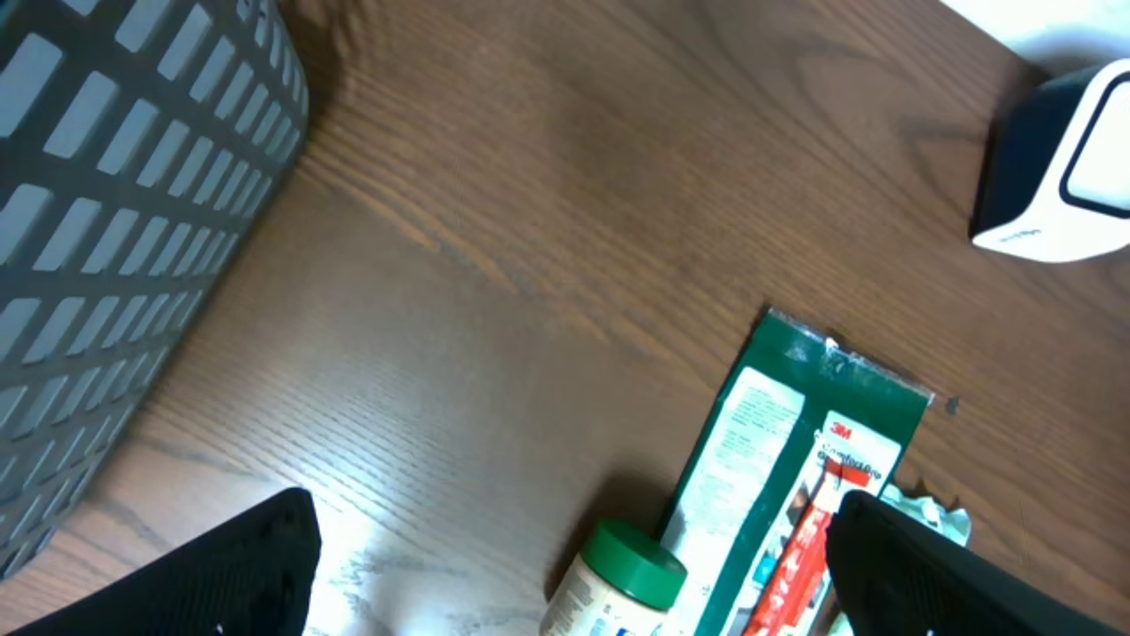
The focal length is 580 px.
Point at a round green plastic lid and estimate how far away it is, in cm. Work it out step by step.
Pixel: (625, 557)
Endpoints: (591, 537), (678, 591)
Apparent size = sqrt((678 - 591)^2 + (591 - 537)^2) = 102 px
Actual size ≈ 6.1 cm
Distance = focal length * actual size / apparent size = 580 * 6.1 / 102 = 34.7 cm
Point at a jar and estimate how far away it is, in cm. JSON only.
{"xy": [618, 592], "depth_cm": 33.8}
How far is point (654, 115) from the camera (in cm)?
40.6
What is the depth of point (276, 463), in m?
0.370
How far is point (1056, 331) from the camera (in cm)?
45.4
